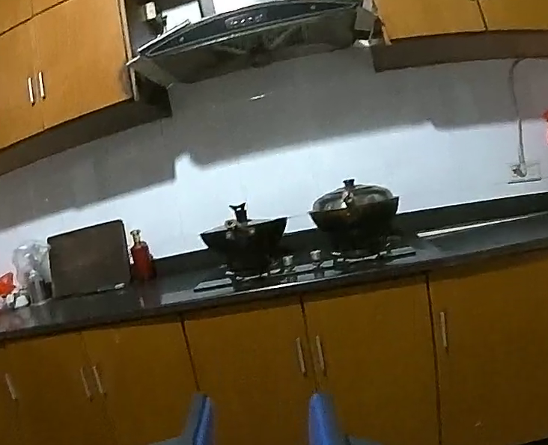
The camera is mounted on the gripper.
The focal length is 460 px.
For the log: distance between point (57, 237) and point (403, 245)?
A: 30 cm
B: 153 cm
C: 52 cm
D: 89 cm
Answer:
B
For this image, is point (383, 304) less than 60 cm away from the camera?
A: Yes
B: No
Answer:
B
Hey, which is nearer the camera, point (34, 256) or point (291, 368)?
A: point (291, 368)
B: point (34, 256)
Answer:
A
